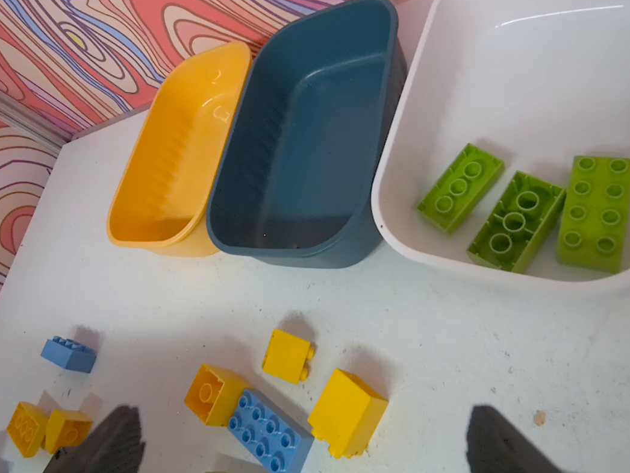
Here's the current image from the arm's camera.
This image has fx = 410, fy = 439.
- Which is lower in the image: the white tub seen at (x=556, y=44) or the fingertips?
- In the image, the fingertips appear lower than the white tub seen at (x=556, y=44).
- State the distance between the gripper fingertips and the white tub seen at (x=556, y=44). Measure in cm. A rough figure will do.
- It measures 35cm.
